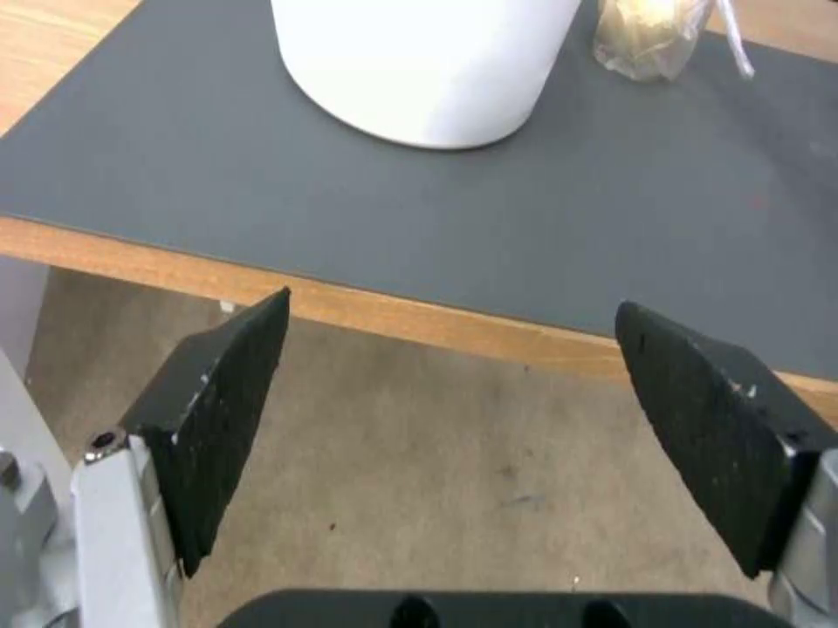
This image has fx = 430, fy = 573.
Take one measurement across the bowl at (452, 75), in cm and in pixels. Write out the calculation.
True size ≈ 16.2 cm
Edge pixels: (290, 75), (548, 75)
Apparent size = 548 − 290 = 258 px
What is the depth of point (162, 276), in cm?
19.9
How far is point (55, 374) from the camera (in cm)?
89.1
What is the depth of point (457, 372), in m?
1.09
